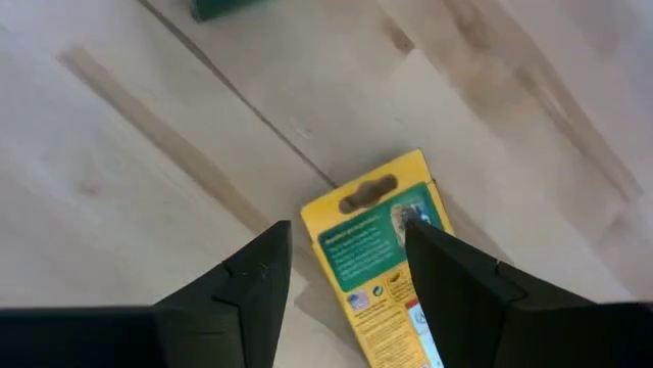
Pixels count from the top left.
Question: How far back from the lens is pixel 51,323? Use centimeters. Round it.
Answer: 3 cm

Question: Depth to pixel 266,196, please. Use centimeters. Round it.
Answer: 18 cm

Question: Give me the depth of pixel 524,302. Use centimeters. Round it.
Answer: 6 cm

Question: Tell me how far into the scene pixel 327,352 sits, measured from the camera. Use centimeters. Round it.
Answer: 19 cm

